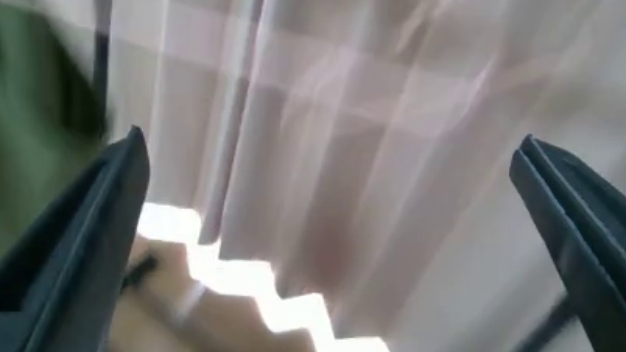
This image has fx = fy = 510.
Which object, the spot at 344,49 or the spot at 139,301, has more distance to the camera?
The spot at 139,301

Seen from the camera, which is farther off, the spot at 193,299 or the spot at 368,83?
The spot at 193,299

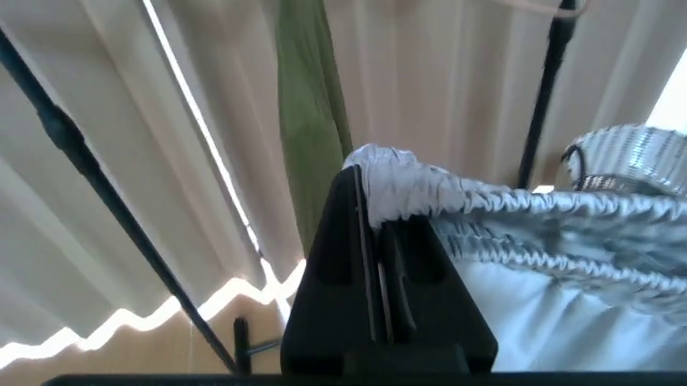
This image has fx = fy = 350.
Which object, the spot at 49,117 or the spot at 146,283, has more distance to the camera?
The spot at 146,283

Seen from the camera, which is farther off, the spot at 83,63 or the spot at 647,108?
The spot at 647,108

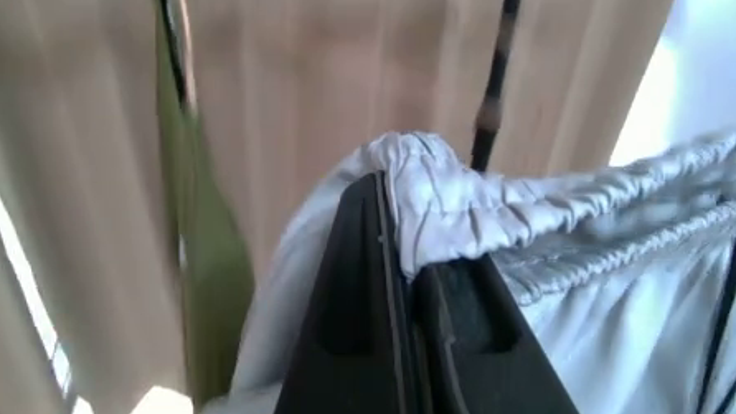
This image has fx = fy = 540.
Which object, the spot at 542,33 or the spot at 213,89, has more distance to the camera?
The spot at 542,33

Seen from the camera, which is farther off, the spot at 245,178 or the spot at 601,0?
The spot at 601,0

